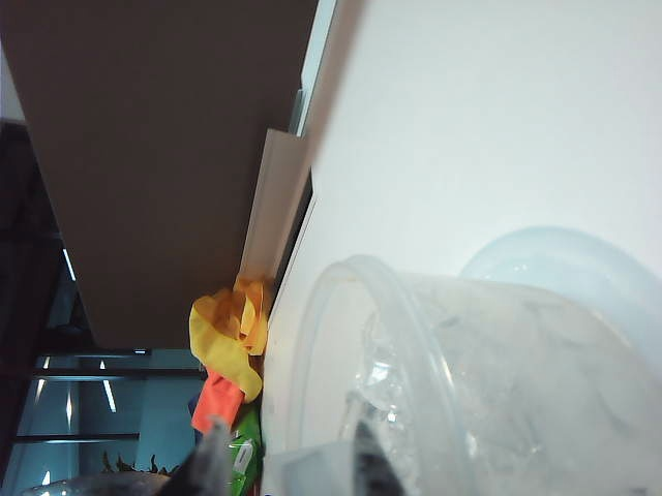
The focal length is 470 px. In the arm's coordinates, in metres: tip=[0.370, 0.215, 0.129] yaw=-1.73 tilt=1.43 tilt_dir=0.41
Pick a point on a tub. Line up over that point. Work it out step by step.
Tub: pixel (434, 362)
Where the gripper would land: (521, 439)
Offset right in the image ≈ 0.011 m (measured parallel to the ground, though from here the point appears left of the landing spot)
Offset up in the image ≈ 0.013 m
Image right, in the arm's axes = (cos(yaw), sin(yaw)) = (cos(-1.73), sin(-1.73)) = (-0.159, -0.987)
Image up, in the arm's axes = (-sin(yaw), cos(yaw)) = (0.987, -0.159)
Move = offset right × image right + offset up × image up = 0.011 × (-0.159, -0.987) + 0.013 × (0.987, -0.159) = (0.011, -0.013) m
Target = tip + move = (0.370, 0.215) + (0.011, -0.013) = (0.381, 0.202) m
Distance to move = √(0.011² + (-0.013)²) = 0.017 m
Lined up before the move (within 0.02 m)? 0.017 < 0.02, so yes
